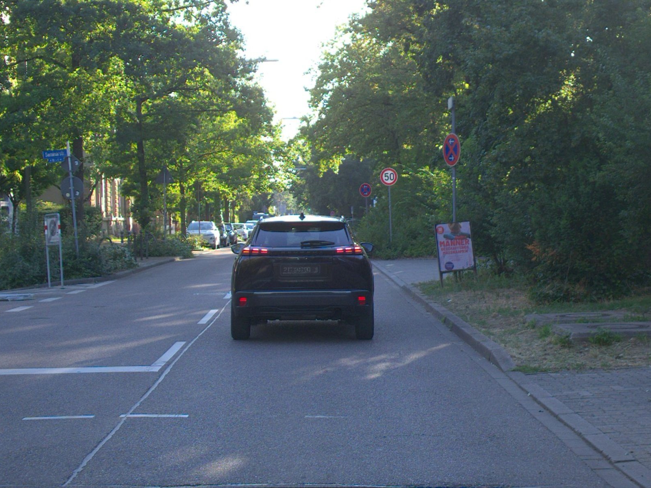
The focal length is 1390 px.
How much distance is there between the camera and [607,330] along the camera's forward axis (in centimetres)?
1539

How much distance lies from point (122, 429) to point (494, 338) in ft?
23.8

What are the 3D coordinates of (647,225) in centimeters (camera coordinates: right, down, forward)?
(490, -29, 2120)

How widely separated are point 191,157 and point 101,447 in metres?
52.7

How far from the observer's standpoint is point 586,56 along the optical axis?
69.6 ft

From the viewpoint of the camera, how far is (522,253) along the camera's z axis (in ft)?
78.8

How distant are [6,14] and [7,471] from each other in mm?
31847

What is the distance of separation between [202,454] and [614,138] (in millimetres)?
10295

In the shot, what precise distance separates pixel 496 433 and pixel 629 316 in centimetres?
761

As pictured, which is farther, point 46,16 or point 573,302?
point 46,16

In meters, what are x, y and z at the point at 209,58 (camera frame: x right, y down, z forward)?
(-3.11, -4.93, 37.33)

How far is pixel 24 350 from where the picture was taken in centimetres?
1658

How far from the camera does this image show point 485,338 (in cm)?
1654

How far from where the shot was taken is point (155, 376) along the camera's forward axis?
13.6 metres

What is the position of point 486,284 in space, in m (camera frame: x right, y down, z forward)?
(2.92, 0.73, 25.17)

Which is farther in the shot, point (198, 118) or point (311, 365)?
point (198, 118)

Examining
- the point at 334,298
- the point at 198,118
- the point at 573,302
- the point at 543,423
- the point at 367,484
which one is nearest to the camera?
the point at 367,484

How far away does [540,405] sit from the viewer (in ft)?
38.2

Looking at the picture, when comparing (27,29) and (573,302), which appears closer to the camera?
(573,302)

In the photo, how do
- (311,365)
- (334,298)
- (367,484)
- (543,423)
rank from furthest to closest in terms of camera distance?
(334,298)
(311,365)
(543,423)
(367,484)

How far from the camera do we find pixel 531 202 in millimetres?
24215

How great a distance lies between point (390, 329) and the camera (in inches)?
752

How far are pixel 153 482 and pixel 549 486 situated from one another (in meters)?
2.32
